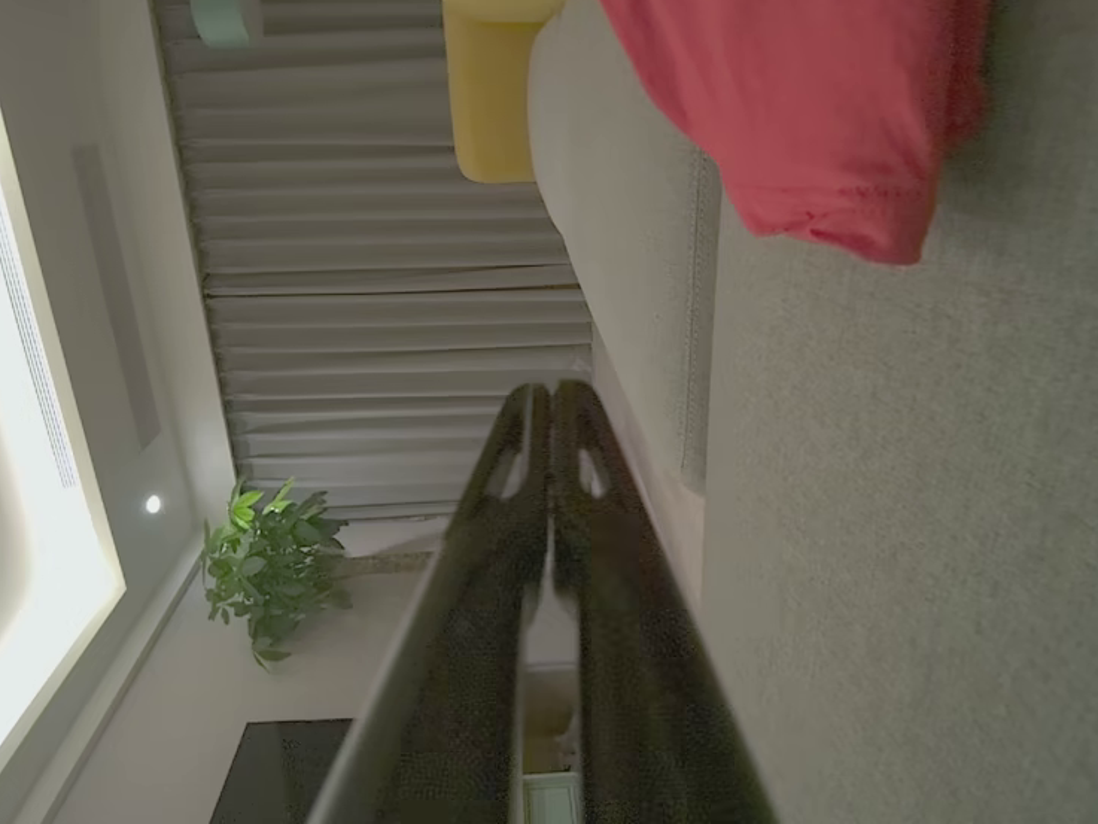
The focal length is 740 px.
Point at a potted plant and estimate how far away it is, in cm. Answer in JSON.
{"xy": [276, 550], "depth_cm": 335.0}
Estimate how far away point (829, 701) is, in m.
0.248
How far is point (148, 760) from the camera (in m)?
2.769
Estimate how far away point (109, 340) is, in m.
3.393
